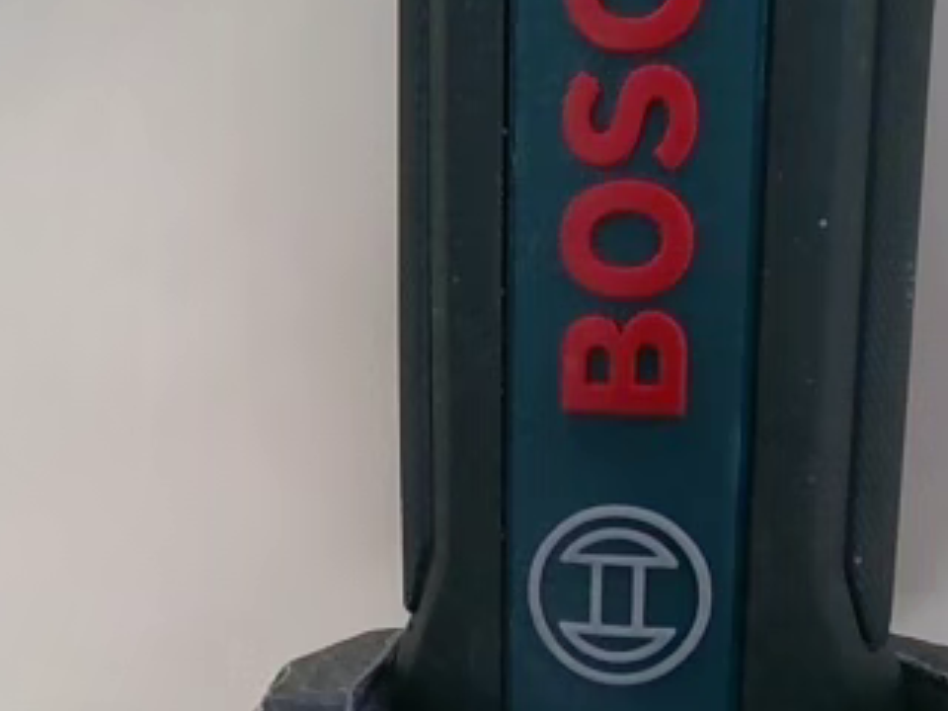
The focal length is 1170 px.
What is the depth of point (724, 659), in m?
0.073
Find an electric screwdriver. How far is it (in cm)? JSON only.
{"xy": [665, 39], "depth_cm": 6.6}
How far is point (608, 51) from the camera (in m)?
0.067
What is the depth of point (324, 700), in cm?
7.9
